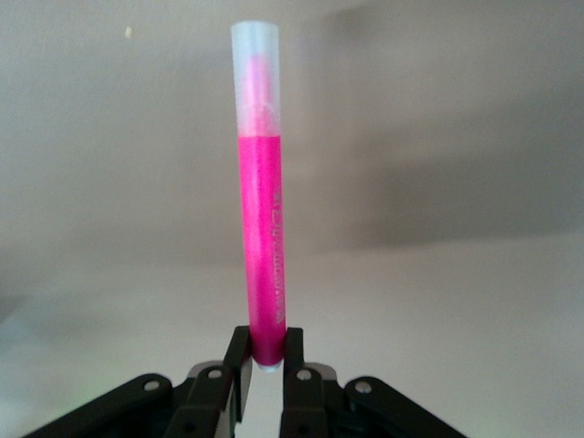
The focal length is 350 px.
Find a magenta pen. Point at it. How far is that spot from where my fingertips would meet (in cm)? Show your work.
Where the fingertips would meet: at (271, 348), depth ~ 16.4 cm
Magenta pen: at (263, 245), depth ~ 13.6 cm
Forward = object depth - fingertip depth = 13.6 - 16.4 = -2.8 cm
Right of the fingertips ~ -0.1 cm
Down from the fingertips ~ -5.0 cm
Total distance = sqrt(forward**2 + right**2 + down**2) = sqrt((-2.8)**2 + (-0.1)**2 + (-5.0)**2) = 5.7 cm
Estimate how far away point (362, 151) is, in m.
0.197
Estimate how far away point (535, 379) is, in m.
0.285
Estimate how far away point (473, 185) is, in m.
0.199
